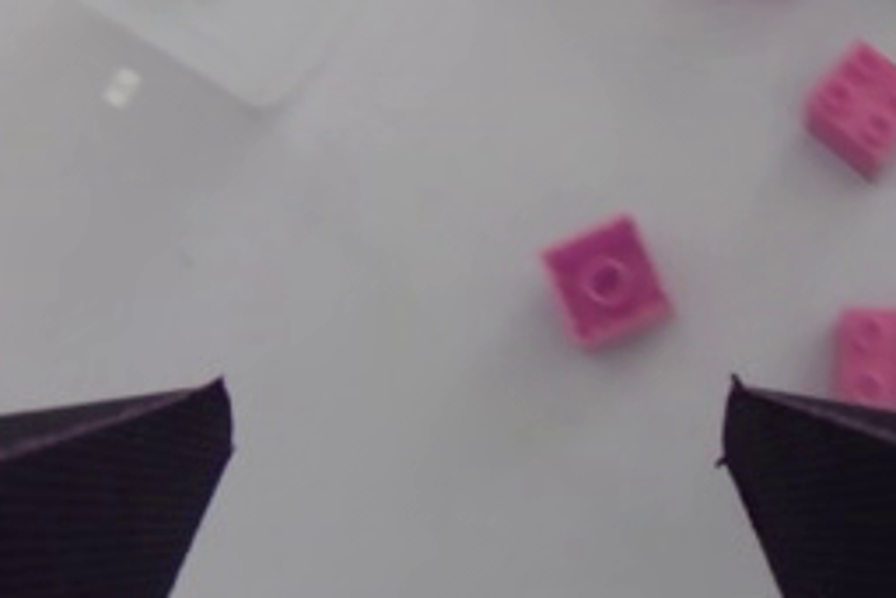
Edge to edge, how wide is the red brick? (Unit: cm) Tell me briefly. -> Width-wise, the red brick comes in at 3.1 cm.
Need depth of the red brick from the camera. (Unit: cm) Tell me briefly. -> Along the camera's viewing axis, the red brick is 23.8 cm out.
